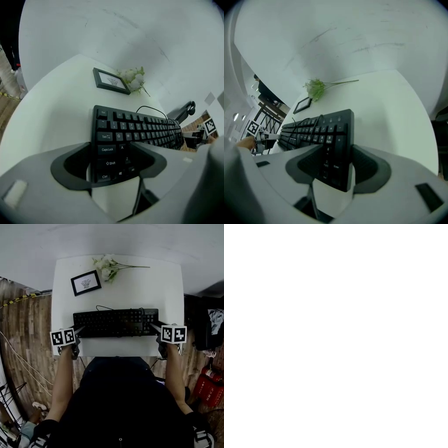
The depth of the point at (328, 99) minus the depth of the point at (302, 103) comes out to -10.2 cm.
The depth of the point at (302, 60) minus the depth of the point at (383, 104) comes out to 16.4 cm.
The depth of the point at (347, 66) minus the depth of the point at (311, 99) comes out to -7.9 cm.
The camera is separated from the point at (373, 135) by 15.4 cm.
